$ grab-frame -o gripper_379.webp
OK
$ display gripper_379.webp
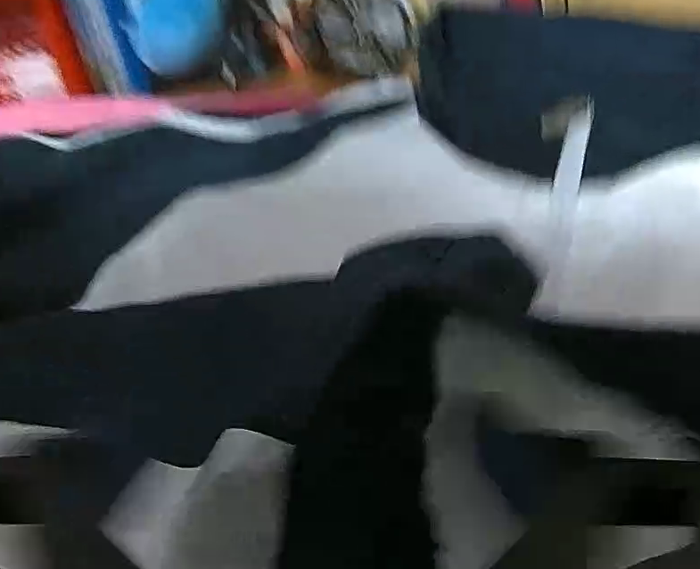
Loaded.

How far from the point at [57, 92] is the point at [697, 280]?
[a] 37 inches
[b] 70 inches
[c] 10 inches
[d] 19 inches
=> d
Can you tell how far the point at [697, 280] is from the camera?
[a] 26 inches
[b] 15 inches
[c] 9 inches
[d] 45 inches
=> c
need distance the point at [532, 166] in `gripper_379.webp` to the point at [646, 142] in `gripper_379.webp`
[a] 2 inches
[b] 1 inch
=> a
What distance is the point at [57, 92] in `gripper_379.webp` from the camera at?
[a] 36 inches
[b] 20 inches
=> b
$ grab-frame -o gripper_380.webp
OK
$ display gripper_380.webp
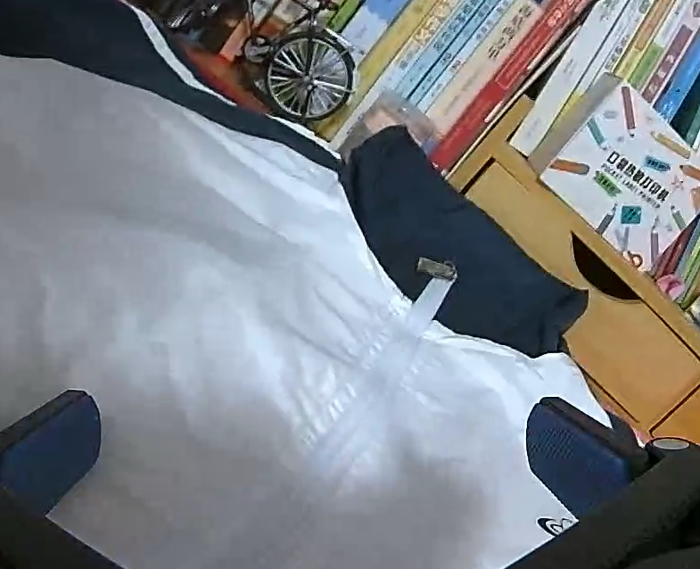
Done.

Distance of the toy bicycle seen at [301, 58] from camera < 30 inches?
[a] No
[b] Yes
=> b
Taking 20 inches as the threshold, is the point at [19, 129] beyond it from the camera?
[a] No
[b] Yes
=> a
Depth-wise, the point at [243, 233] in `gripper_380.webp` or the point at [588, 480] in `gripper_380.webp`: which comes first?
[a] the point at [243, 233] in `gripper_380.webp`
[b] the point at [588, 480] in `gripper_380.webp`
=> b
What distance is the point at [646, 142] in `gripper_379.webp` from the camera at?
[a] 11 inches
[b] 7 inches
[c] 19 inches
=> a
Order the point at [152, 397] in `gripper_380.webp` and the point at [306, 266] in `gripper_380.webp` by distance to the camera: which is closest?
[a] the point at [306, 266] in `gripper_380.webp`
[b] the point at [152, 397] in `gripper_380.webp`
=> b
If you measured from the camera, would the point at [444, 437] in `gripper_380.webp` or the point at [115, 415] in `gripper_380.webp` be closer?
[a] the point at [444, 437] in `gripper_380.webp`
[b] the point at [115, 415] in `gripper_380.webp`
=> b
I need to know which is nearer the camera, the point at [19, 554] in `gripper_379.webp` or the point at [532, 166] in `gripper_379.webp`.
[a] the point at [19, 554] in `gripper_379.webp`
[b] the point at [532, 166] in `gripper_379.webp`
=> a
